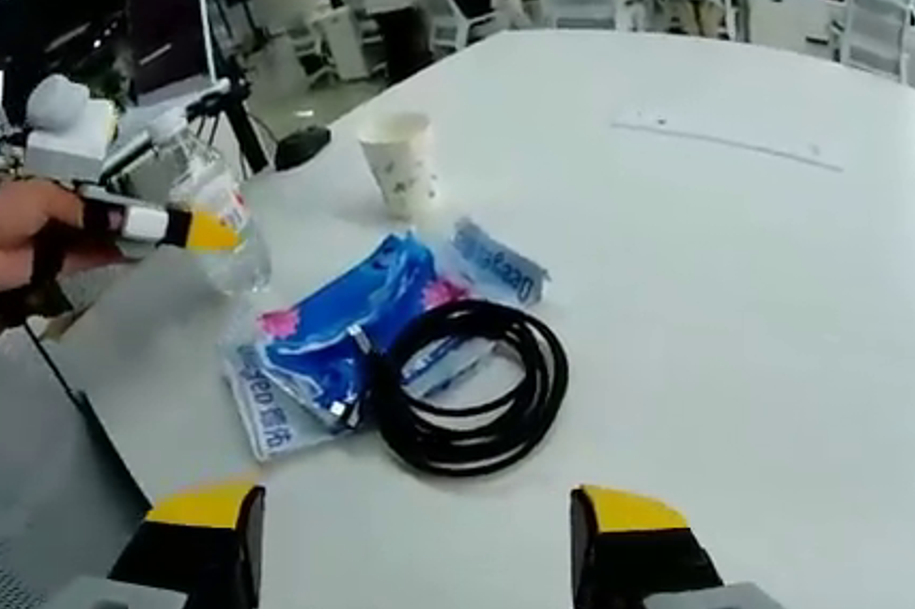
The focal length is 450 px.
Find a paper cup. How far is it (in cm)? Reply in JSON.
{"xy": [405, 178], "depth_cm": 38.2}
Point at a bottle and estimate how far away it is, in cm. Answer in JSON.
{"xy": [199, 178], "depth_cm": 31.4}
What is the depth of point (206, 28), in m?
0.466
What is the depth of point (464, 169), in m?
0.464
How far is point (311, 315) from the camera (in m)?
0.313
